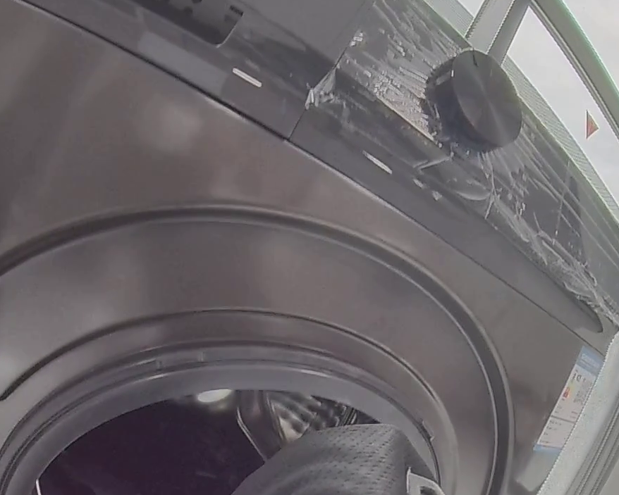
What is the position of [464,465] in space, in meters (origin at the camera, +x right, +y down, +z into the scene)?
(0.118, 0.175, 0.244)

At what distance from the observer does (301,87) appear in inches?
6.46

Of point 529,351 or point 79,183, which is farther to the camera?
point 529,351

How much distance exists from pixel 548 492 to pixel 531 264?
6.057 feet

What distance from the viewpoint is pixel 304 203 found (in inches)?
6.98

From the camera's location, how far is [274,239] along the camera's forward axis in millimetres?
179

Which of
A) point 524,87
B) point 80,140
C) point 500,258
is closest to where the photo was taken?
point 80,140

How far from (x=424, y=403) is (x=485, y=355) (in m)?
0.055

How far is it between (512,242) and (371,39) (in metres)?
0.149

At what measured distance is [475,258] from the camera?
0.687 ft

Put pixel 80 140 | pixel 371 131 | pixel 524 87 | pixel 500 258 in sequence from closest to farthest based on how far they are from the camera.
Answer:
pixel 80 140, pixel 371 131, pixel 500 258, pixel 524 87

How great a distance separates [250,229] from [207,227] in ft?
0.064

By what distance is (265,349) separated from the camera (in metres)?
0.183

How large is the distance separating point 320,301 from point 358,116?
9.5 centimetres

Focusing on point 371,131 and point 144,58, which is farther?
point 371,131

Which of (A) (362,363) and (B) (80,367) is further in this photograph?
(A) (362,363)

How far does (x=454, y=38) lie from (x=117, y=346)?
0.804ft

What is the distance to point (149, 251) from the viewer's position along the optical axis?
0.535 ft

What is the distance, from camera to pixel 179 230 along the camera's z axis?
0.165 metres

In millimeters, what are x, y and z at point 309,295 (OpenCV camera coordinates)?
(-1, 25, 191)

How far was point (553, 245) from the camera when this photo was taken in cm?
22.2

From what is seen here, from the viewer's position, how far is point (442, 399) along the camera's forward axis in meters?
0.228

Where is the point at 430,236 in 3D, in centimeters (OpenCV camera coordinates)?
(6.7, -0.7, 19.8)
